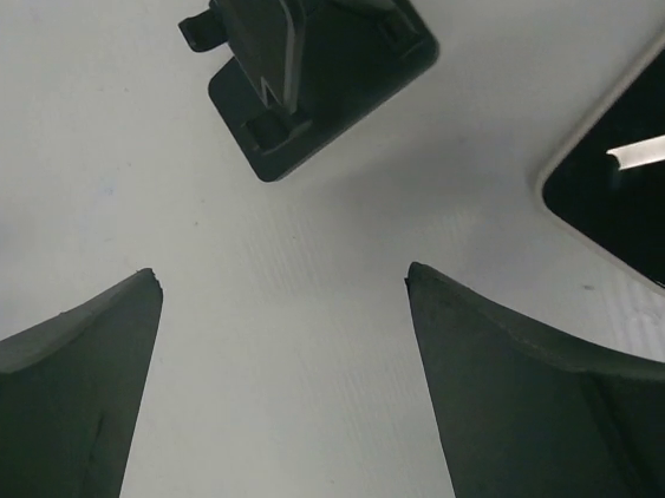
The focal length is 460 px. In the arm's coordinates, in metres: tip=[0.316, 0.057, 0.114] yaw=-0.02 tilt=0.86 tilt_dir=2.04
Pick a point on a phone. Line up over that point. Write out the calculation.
Phone: at (602, 185)
Going straight down, the gripper lands at: (381, 228)
Gap right in the image ≈ 0.093 m
Gap up in the image ≈ 0.025 m
Image right, in the arm's axes = (cos(yaw), sin(yaw)) = (cos(-0.02), sin(-0.02)) = (1.000, -0.020)
Image up, in the arm's axes = (-sin(yaw), cos(yaw)) = (0.020, 1.000)
Move = gap right × image right + gap up × image up = 0.093 × (1.000, -0.020) + 0.025 × (0.020, 1.000) = (0.093, 0.023) m
Goal = tip + move = (0.316, 0.057) + (0.093, 0.023) = (0.409, 0.080) m
Length of the move = √(0.093² + 0.023²) = 0.096 m
Lined up to begin with (within 0.02 m)? 0.096 ≥ 0.02, so no
